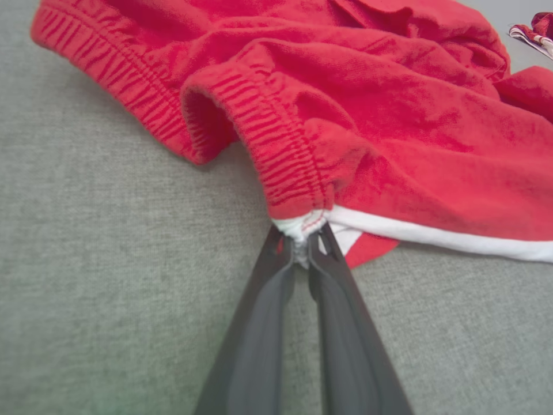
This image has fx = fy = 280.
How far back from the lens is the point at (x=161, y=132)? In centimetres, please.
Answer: 11.9
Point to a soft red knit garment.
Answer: (x=429, y=144)
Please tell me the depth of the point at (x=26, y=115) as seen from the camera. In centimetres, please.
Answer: 12.5
